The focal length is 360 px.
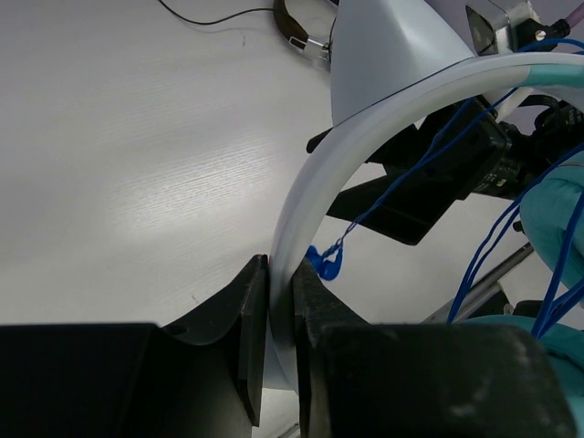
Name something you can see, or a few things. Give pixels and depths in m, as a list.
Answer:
- cups (388,55): 0.111 m
- white headband (316,195): 0.118 m

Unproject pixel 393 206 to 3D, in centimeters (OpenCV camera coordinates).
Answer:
(7.3, -1.3, 26.2)

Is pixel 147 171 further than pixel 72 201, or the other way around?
pixel 147 171

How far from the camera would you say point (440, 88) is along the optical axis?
107mm

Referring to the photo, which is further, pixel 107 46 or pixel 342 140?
pixel 107 46

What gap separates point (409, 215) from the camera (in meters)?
0.267

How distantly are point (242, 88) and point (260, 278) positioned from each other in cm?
46.3

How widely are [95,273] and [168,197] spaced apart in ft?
0.391

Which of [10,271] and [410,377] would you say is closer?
[410,377]

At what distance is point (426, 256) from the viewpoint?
599 mm

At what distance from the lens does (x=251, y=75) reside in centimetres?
53.3

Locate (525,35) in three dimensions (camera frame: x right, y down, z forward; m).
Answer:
(0.143, -0.118, 0.220)

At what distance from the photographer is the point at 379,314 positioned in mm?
533

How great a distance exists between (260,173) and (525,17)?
348mm

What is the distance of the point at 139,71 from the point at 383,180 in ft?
1.240

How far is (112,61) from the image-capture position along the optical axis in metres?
0.450

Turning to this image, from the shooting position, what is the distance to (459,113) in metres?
0.250

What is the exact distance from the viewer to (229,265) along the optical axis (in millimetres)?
455
